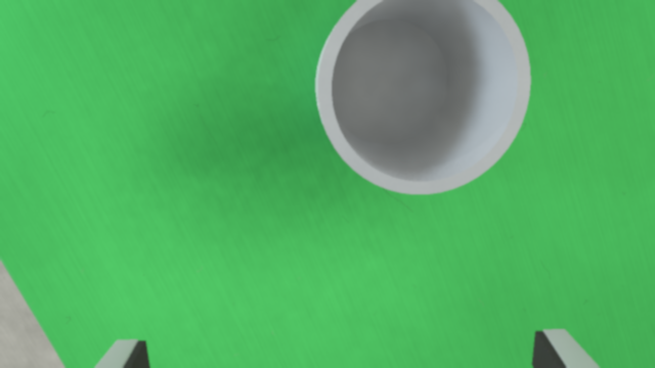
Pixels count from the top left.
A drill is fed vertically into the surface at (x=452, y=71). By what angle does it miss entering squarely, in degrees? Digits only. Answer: 84
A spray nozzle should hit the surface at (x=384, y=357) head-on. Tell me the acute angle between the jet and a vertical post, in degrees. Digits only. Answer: 0
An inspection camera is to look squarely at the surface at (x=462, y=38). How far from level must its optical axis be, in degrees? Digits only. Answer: 5
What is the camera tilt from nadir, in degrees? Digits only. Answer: 14
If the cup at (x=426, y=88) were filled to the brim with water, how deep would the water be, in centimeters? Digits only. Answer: 5.0
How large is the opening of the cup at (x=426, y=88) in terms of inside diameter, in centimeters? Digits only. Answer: 5.4
